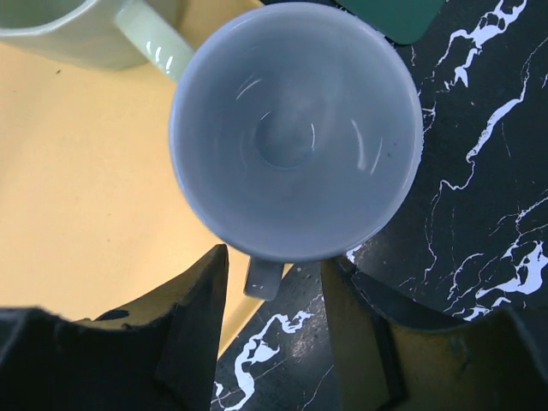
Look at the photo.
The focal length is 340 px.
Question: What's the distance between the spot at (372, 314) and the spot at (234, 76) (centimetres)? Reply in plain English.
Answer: The real-world distance between the spot at (372, 314) and the spot at (234, 76) is approximately 9.5 cm.

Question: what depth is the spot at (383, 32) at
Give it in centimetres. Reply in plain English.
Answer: From where the picture was taken, the spot at (383, 32) is about 19.6 cm away.

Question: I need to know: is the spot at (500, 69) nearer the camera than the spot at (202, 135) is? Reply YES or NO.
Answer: NO

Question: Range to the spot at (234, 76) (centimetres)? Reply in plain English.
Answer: Measured from the camera, the spot at (234, 76) is 12.4 cm away.

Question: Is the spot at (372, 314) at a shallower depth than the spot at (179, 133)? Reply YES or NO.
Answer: YES

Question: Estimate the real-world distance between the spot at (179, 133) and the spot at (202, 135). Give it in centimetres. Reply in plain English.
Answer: Measured point to point, the spot at (179, 133) and the spot at (202, 135) are 1.1 cm apart.

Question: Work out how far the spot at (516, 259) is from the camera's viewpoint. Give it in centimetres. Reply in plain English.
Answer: The spot at (516, 259) lies at roughly 23.5 cm from the camera.

